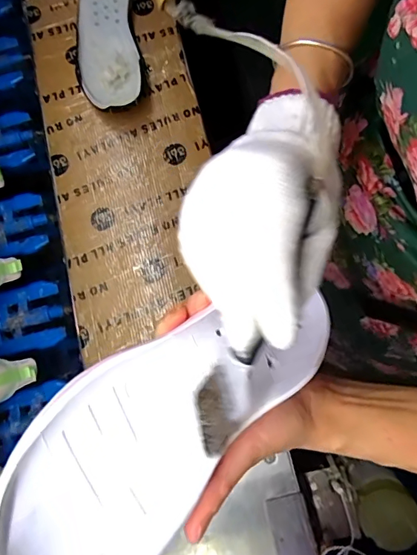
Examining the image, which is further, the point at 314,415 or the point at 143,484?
the point at 314,415

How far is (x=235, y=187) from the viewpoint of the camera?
233 mm

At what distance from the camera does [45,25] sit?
0.608m

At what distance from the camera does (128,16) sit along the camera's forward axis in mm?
611

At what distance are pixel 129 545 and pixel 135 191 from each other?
0.456 metres

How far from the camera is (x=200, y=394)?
0.932ft

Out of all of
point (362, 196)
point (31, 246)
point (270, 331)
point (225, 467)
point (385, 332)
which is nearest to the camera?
point (270, 331)

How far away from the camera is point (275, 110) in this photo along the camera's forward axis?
289 millimetres

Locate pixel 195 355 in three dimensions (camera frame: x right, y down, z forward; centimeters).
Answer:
(-0.9, 4.6, 29.3)

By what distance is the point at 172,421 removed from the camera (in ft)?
0.902

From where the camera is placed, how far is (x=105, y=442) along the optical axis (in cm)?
25.7

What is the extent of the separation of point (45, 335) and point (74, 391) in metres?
0.429

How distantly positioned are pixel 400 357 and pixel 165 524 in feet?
1.240

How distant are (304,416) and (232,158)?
0.177 metres

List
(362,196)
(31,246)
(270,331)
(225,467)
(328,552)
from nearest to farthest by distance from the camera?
1. (270,331)
2. (225,467)
3. (362,196)
4. (328,552)
5. (31,246)

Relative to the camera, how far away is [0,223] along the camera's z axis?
647 mm

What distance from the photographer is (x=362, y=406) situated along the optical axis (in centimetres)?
32.3

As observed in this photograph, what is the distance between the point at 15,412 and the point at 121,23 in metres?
0.576

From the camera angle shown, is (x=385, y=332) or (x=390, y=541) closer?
(x=385, y=332)

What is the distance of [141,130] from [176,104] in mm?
63

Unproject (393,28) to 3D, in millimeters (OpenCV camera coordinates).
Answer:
(108, -146, 247)

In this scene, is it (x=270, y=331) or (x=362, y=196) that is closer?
(x=270, y=331)

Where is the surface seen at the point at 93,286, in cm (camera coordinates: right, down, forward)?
(-15.9, 0.8, 61.3)
